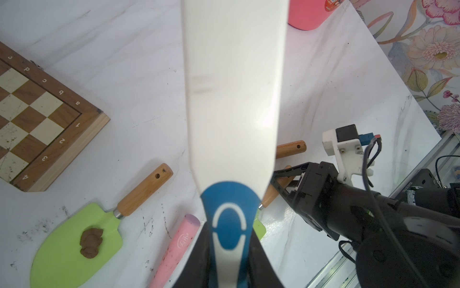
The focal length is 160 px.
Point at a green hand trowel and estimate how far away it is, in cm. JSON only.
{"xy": [61, 268], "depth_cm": 19.7}
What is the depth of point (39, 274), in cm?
19.2
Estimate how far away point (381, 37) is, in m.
0.54
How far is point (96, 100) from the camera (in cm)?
25.8
